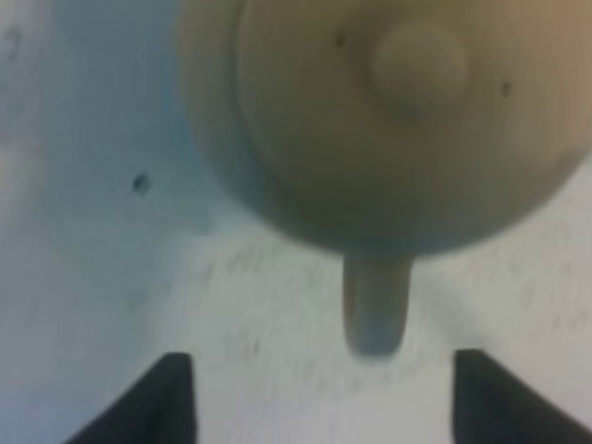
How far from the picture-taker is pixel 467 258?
0.192 metres

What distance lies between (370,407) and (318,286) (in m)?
0.052

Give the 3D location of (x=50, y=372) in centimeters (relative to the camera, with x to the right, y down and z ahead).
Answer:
(-9.2, 5.6, 22.1)

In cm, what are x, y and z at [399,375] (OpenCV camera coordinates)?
(3.7, 5.5, 21.0)

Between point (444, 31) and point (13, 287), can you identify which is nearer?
point (444, 31)

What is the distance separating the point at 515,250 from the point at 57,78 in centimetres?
15.4

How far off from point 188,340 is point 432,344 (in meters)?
0.086

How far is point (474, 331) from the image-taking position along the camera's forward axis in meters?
0.202

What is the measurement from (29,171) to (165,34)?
0.065m

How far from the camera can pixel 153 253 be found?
199 mm

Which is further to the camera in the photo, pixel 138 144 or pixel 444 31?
pixel 138 144

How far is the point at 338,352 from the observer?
209mm

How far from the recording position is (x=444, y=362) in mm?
207

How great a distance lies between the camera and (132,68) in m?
0.177

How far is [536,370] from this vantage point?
20.5cm

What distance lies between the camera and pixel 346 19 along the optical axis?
0.122 m
